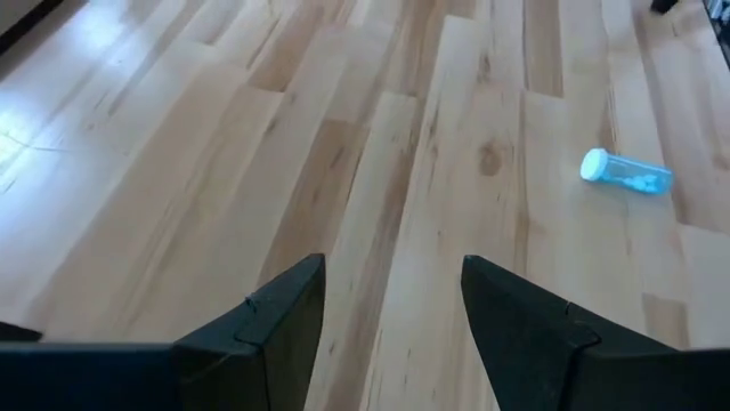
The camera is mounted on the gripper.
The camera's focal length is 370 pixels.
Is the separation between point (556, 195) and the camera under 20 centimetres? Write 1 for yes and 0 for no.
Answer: 0
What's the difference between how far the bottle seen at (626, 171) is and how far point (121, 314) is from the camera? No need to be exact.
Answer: 6 centimetres
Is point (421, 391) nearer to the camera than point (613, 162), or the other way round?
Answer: point (421, 391)
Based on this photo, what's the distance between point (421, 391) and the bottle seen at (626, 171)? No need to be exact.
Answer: 24 centimetres
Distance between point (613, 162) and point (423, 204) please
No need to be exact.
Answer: 16 centimetres
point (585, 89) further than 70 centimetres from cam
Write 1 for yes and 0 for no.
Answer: 0
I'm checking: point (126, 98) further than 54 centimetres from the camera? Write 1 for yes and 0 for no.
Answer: 0
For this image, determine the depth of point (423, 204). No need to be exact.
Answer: 29 centimetres
